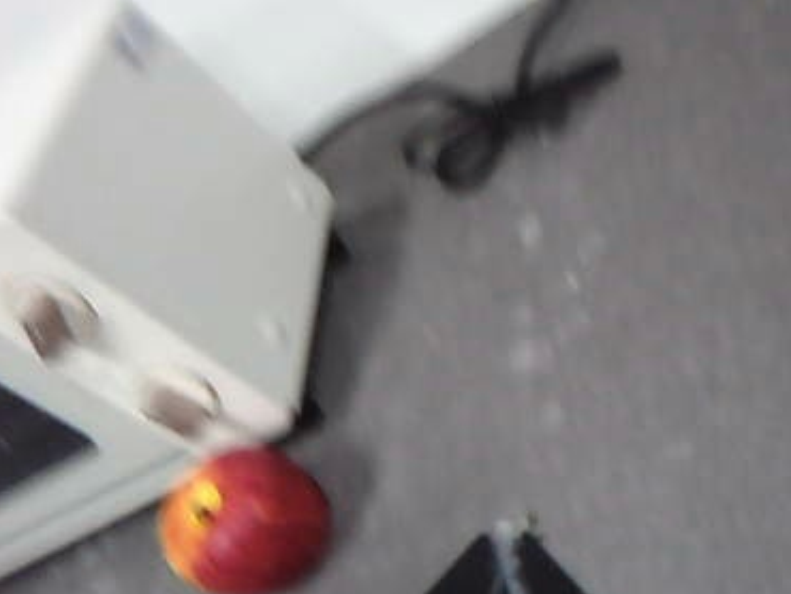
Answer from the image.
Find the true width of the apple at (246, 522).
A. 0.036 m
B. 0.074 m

B.

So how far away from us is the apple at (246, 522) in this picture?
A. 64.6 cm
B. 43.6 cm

B.

